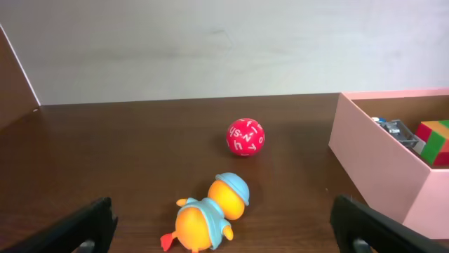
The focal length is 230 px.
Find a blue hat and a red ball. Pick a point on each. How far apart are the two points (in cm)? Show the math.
Blue hat: at (233, 180), depth ≈ 28.7 cm
Red ball: at (245, 136), depth ≈ 36.9 cm
Gap across the image ≈ 5.6 cm
Depth gap = 36.9 − 28.7 = 8.2 cm
Distance = √(gap across the image² + depth gap²) = √(5.6² + 8.2²) = 9.9 cm
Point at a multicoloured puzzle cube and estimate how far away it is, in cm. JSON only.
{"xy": [431, 147], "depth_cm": 34.9}
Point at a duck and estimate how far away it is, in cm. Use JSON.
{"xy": [201, 223], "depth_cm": 23.8}
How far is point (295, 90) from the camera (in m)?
0.631
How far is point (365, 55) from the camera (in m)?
0.580
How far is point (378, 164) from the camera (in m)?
0.271
